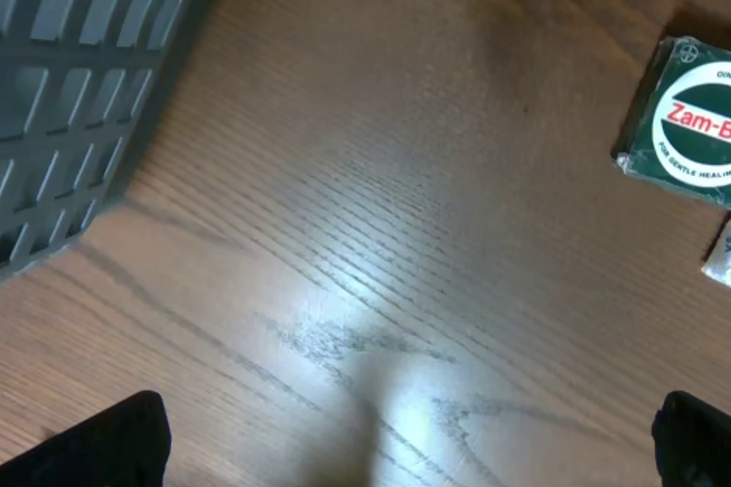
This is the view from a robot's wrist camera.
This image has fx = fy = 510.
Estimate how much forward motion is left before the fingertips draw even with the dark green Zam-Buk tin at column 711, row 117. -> 15.9 cm
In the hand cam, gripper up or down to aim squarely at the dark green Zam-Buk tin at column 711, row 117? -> up
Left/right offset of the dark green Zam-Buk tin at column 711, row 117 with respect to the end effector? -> right 13.9 cm
